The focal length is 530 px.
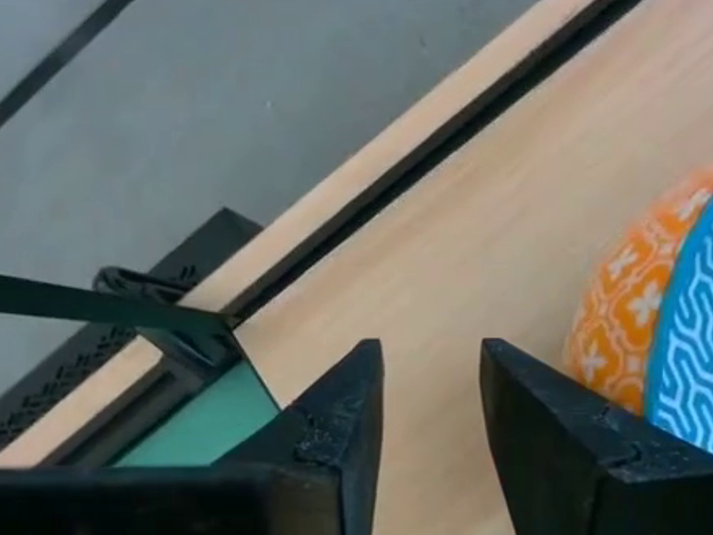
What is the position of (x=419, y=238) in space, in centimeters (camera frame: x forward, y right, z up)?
(20.3, 2.5, 1.1)

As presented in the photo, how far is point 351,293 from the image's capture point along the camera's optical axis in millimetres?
206

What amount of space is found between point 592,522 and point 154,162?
136.8 cm

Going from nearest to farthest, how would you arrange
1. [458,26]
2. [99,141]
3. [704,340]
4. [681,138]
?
[704,340] < [681,138] < [458,26] < [99,141]

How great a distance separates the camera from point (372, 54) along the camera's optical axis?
1.18 meters

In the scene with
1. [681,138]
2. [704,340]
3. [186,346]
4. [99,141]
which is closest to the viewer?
[704,340]

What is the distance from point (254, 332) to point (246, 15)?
4.197ft

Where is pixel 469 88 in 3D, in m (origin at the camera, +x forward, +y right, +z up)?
(0.231, 0.051, 0.080)

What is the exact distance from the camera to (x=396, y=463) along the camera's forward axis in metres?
0.19

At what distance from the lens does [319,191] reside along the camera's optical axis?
25.4 centimetres

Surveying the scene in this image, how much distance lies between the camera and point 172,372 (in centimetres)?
24.1

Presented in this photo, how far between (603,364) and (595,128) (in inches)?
4.95

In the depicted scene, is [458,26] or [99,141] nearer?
[458,26]

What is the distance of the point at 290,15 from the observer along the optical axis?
1261 millimetres

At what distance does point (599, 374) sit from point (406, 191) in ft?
0.42

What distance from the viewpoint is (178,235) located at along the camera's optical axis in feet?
4.05

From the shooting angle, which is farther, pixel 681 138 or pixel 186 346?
pixel 186 346

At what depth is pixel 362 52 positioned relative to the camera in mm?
1187

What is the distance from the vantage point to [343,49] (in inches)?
47.38

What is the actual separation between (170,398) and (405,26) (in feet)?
3.68

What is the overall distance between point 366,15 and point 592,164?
45.38 inches

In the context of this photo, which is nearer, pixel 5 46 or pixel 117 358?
pixel 117 358

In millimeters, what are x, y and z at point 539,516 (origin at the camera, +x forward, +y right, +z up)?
(74, 27, -36)
